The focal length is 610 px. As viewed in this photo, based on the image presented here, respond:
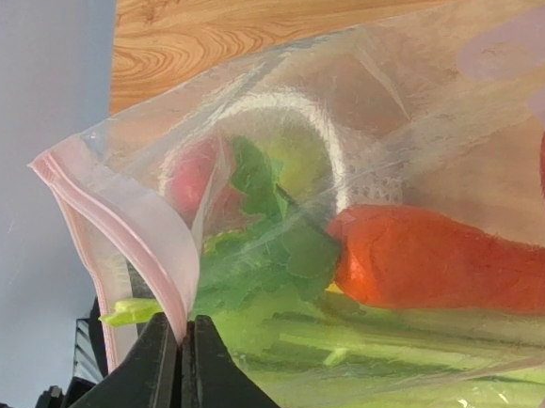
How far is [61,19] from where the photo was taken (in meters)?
0.832

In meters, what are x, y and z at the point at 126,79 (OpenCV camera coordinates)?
(-0.198, -0.168, 0.814)

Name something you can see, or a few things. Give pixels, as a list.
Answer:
- green stalk [460,355]
- chili [460,262]
- pinkish zipper [129,234]

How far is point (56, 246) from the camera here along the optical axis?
907 mm

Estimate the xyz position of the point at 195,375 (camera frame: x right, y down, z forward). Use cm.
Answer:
(-1.3, 2.8, 9.8)

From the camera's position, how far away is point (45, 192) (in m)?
0.877

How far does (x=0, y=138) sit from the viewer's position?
32.25 inches

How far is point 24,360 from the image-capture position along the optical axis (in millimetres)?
924

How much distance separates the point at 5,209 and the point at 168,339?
819mm

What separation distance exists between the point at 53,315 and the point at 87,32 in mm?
442

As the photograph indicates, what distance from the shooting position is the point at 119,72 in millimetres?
836

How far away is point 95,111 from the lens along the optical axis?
893mm

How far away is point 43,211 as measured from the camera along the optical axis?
0.882m
